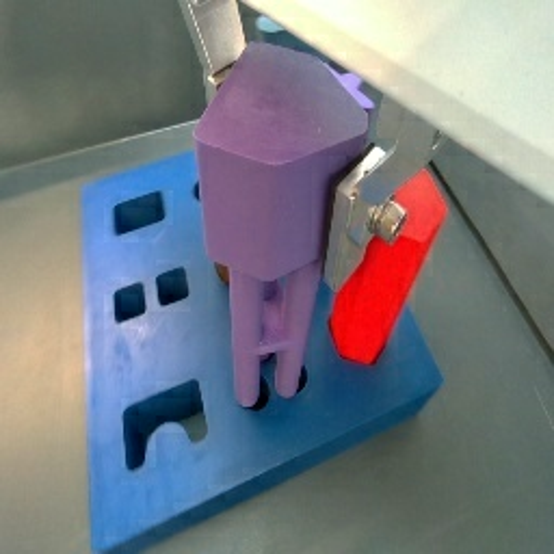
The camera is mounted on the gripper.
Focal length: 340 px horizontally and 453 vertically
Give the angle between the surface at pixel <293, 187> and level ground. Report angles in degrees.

83°

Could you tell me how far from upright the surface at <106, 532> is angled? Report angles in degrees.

89°

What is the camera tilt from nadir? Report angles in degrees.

34°

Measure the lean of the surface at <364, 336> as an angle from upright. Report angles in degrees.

1°

